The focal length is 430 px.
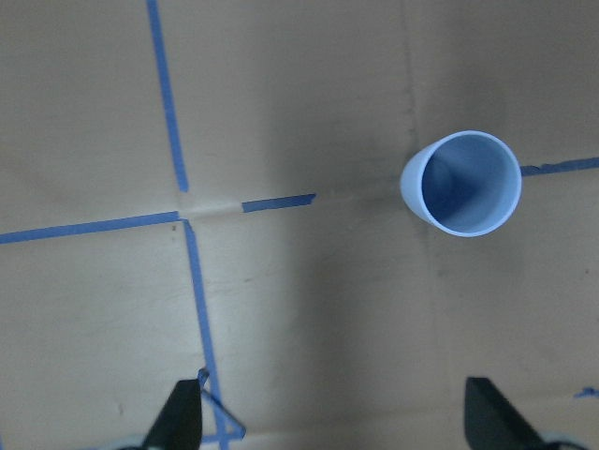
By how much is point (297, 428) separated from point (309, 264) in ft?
0.577

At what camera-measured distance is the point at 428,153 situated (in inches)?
12.77

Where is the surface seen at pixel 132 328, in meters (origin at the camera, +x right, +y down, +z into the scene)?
(-0.175, 0.106, 0.442)

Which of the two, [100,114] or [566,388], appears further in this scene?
[566,388]

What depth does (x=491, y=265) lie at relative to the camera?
0.437 meters

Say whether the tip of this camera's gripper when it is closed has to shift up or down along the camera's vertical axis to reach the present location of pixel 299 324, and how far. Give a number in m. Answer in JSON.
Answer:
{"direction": "down", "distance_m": 0.044}

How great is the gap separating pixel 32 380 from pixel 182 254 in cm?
20.7

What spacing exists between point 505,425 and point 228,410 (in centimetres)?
38.8

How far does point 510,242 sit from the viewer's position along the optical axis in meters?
0.435

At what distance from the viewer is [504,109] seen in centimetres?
42.1

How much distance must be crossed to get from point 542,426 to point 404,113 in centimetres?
35.8

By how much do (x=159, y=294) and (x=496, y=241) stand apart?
344mm

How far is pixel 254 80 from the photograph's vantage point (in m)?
0.416

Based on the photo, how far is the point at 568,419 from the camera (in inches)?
17.98

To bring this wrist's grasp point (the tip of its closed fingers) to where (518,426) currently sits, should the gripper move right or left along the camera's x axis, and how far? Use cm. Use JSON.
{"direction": "right", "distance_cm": 4.5}

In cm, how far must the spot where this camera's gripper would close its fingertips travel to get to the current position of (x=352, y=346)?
29.5

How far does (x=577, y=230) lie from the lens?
1.424ft

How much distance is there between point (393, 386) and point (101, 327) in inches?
12.07

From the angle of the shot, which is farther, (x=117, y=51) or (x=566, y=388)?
(x=566, y=388)

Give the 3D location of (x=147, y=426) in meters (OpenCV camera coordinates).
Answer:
(-0.164, 0.212, 0.454)

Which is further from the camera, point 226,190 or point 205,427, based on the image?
point 205,427

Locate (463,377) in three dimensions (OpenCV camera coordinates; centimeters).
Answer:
(16.7, 15.9, 45.0)

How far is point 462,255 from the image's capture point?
43.6 centimetres

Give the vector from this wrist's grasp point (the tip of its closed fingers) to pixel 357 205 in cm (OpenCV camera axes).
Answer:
(4.1, -7.7, 26.9)

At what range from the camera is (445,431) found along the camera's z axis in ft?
1.499
